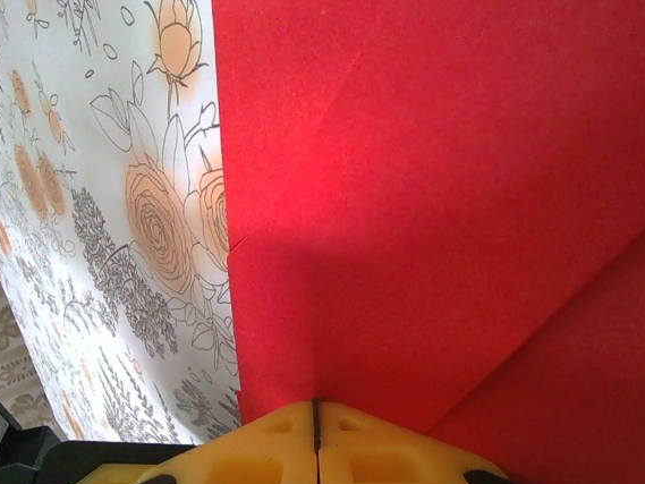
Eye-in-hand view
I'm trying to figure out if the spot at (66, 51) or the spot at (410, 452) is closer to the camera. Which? the spot at (410, 452)
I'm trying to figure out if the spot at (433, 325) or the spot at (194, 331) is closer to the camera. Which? the spot at (433, 325)
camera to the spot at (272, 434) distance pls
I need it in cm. ~7.4 cm
